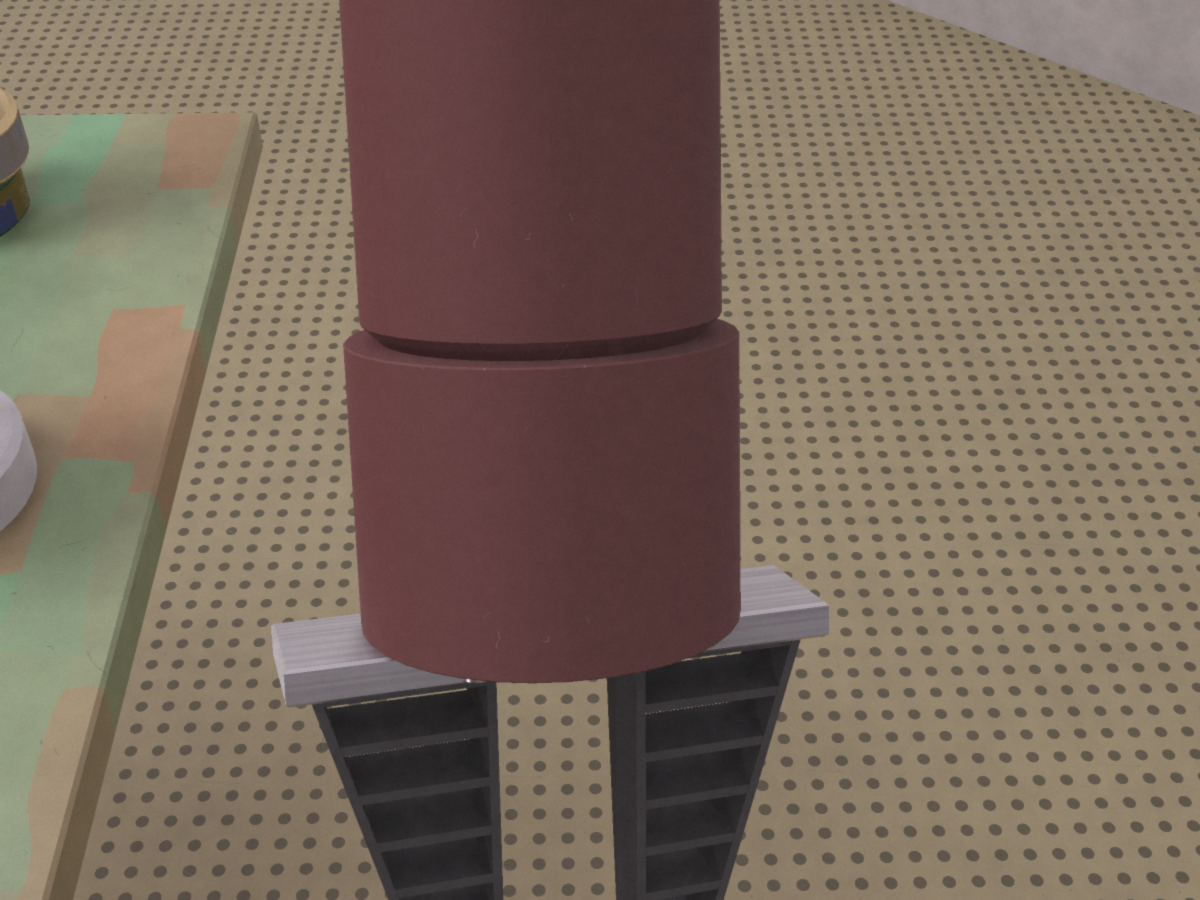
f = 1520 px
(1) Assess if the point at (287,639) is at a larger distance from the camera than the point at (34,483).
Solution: nope
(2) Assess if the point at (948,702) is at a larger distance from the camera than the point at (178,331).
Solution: yep
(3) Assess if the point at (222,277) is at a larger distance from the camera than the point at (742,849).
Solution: nope
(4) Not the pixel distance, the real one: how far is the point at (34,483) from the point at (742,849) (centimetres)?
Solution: 99.1 centimeters
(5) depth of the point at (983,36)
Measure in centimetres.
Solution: 277.2 centimeters
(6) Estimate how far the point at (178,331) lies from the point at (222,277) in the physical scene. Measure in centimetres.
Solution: 7.3 centimeters
